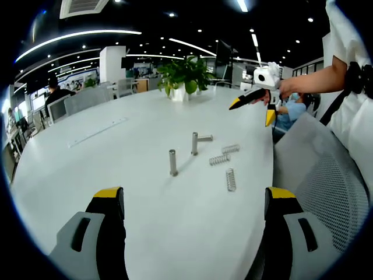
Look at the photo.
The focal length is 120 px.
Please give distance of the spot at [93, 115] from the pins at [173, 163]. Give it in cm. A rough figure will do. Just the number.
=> 67
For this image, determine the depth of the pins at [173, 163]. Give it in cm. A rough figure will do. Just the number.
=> 22
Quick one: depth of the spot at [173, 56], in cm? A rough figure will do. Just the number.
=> 546
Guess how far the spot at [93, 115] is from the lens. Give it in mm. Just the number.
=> 557
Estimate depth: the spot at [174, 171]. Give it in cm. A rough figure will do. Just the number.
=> 24
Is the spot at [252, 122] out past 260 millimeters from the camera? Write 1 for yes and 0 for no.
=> 1
